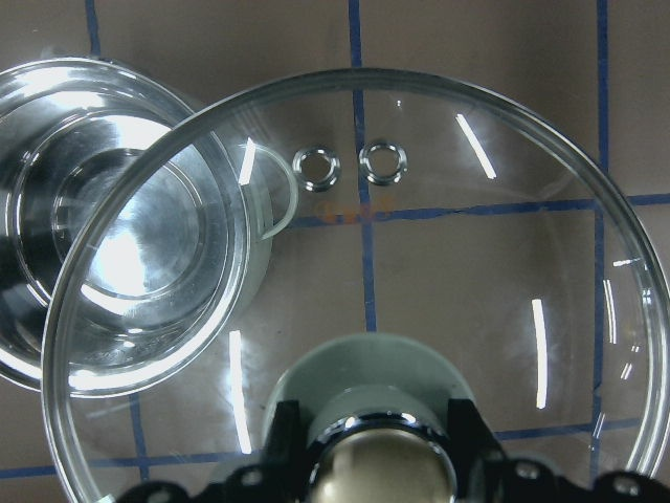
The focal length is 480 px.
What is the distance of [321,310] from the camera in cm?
48.3

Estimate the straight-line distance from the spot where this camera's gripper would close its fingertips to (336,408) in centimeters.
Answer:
2.7

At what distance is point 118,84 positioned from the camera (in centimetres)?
34.4

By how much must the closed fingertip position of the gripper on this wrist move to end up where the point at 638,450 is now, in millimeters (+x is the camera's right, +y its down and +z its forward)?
(108, 21, 32)

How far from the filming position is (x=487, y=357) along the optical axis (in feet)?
1.62

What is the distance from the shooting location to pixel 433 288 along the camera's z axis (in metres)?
0.48

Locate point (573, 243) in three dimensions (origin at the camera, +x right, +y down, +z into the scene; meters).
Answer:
(0.232, -0.005, 0.484)

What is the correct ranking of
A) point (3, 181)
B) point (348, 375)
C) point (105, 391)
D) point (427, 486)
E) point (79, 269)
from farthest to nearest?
point (3, 181)
point (105, 391)
point (79, 269)
point (348, 375)
point (427, 486)

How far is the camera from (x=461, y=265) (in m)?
0.48

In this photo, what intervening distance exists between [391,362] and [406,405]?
21 millimetres

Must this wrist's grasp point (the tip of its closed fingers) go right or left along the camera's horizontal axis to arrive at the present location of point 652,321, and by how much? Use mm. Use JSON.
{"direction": "right", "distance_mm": 113}

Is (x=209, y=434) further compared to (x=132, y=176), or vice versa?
(x=209, y=434)

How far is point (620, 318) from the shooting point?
49.5 centimetres

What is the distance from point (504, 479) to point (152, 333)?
1.192ft

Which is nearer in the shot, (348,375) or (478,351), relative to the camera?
(348,375)

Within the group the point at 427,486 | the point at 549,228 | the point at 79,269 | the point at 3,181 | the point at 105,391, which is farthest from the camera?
the point at 549,228

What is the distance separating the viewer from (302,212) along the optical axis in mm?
470

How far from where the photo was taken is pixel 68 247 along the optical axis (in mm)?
439

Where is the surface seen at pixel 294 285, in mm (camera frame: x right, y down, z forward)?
(-46, 37, 479)

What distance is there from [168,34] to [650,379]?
0.46 m

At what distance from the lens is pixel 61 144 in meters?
0.41

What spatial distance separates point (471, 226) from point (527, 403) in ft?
0.64

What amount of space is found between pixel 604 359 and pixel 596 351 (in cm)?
1.3

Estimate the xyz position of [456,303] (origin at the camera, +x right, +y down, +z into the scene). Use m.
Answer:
(0.116, 0.055, 0.487)

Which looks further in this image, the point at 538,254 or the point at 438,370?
the point at 538,254

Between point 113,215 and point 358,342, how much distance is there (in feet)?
0.35

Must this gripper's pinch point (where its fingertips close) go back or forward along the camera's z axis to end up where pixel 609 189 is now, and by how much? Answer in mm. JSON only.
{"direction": "forward", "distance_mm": 26}
